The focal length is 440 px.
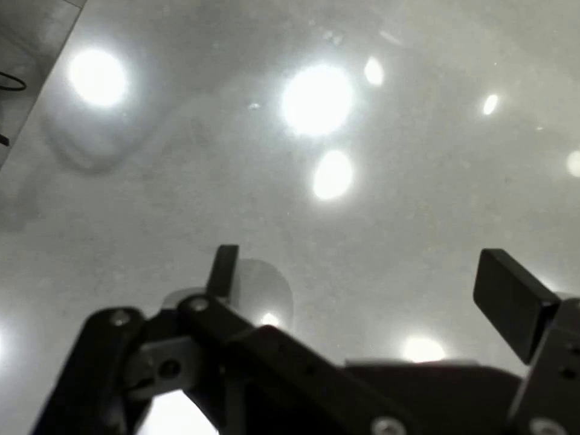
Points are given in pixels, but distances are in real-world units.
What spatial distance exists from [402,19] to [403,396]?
1.579ft

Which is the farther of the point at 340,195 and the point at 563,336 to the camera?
the point at 340,195

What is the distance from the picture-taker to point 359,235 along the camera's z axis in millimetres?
464

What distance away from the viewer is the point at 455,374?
9.5 cm

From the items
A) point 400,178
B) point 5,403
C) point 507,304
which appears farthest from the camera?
point 400,178

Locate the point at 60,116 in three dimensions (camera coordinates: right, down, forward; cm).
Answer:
(-20.3, -9.0, 38.8)

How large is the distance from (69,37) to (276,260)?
27.8 centimetres

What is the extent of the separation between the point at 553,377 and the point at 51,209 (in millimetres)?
401

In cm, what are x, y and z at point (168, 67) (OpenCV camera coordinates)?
(-11.4, -14.0, 41.2)

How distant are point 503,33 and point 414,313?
1.096 feet

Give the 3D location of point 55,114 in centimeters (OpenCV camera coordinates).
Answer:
(-20.7, -9.1, 38.7)

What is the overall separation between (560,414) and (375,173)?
1.337 feet

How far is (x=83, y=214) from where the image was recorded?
0.394 meters

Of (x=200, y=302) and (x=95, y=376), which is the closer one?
(x=95, y=376)

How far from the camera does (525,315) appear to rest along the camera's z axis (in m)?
0.133

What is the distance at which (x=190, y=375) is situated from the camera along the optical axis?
114mm

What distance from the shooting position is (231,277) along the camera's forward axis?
0.130 metres

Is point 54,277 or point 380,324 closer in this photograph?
point 54,277

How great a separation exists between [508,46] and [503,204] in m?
0.182

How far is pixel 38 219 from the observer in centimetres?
38.4

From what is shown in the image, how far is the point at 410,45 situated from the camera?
1.595 feet

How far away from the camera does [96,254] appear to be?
396 mm

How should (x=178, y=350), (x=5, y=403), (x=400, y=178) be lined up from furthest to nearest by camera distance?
1. (x=400, y=178)
2. (x=5, y=403)
3. (x=178, y=350)
